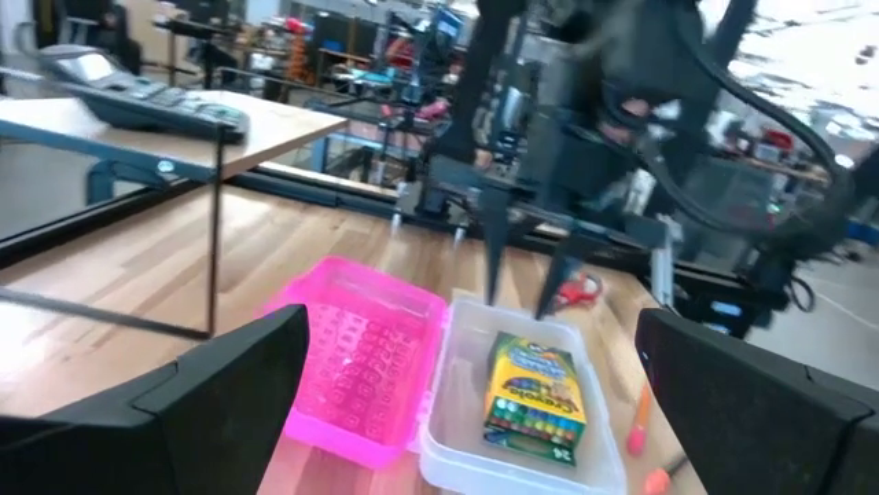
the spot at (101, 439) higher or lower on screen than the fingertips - Lower.
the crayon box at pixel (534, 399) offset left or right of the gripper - Right by 2 inches.
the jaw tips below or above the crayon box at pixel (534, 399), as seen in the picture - Above.
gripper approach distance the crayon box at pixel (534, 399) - 7 inches.
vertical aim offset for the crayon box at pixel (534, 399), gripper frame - Down by 6 inches.
